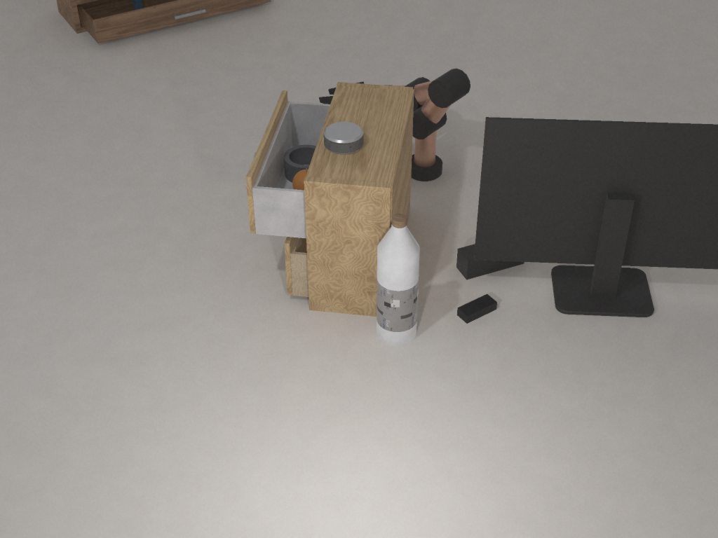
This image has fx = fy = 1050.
1. the can at <343, 138>, width
[A] 17 centimetres
[B] 8 centimetres
B
2. What width must the gripper clear to close on the bottle at <397, 284>?
[A] 8 centimetres
[B] 5 centimetres
A
3. How far is the block at <477, 308> from where the picture was taken?
[A] 464 centimetres
[B] 234 centimetres
[C] 917 centimetres
B
4. How much distance lies between the can at <343, 138> and the bottle at <397, 284>, point to point?
[A] 33 centimetres
[B] 58 centimetres
A
